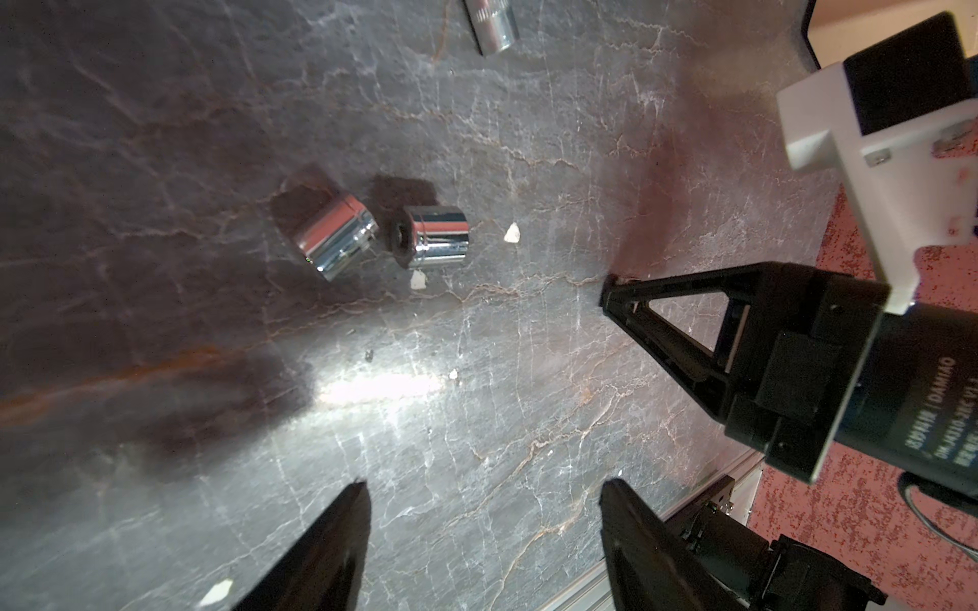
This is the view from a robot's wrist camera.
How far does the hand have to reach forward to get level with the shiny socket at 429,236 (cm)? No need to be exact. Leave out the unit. 4
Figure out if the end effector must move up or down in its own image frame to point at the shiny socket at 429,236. up
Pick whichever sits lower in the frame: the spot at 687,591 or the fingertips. the spot at 687,591
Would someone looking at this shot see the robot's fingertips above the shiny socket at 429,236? no
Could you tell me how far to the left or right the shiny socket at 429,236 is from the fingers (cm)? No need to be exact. left by 2
